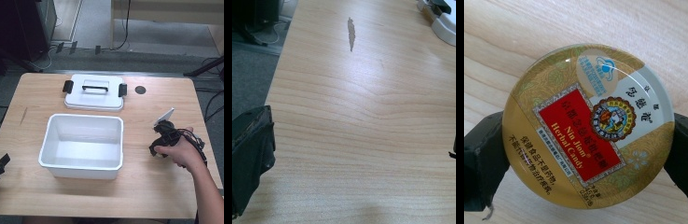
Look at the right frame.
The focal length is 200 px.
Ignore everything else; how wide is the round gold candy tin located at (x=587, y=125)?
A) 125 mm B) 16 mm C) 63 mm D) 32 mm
C) 63 mm
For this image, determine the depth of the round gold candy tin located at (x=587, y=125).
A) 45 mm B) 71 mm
B) 71 mm
